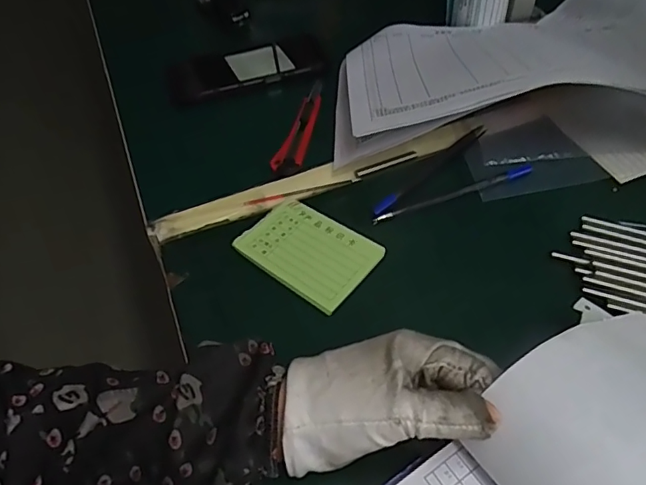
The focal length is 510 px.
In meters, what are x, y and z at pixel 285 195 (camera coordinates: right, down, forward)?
(-0.031, -0.040, 0.433)

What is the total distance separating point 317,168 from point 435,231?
4.66 inches

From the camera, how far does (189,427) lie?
0.849 ft

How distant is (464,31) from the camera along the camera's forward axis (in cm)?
55.3

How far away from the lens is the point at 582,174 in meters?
0.427

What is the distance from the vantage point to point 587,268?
36.8 centimetres

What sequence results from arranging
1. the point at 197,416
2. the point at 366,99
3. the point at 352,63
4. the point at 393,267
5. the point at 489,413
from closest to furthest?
the point at 489,413 < the point at 197,416 < the point at 393,267 < the point at 366,99 < the point at 352,63

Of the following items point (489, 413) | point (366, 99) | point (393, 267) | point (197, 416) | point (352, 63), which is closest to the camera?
point (489, 413)

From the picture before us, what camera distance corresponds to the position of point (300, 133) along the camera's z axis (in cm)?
48.6

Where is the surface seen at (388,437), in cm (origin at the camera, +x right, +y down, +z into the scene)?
(3.1, 9.2, 24.2)

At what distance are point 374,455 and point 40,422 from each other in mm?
174

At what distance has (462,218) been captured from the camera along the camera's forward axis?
0.412 meters

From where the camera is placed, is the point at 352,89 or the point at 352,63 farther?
the point at 352,63

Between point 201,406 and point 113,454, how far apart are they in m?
0.050

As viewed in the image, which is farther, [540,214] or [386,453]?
[540,214]

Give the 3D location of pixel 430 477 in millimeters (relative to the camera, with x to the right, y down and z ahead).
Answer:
(55, 120, 264)

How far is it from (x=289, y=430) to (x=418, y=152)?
0.953 ft

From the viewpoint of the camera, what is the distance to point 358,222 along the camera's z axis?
410 millimetres

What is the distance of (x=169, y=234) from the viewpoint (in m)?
0.417

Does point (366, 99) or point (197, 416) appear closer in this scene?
point (197, 416)

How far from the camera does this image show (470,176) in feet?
1.428

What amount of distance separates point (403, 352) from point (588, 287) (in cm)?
17.7

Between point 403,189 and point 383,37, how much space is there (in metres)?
0.209
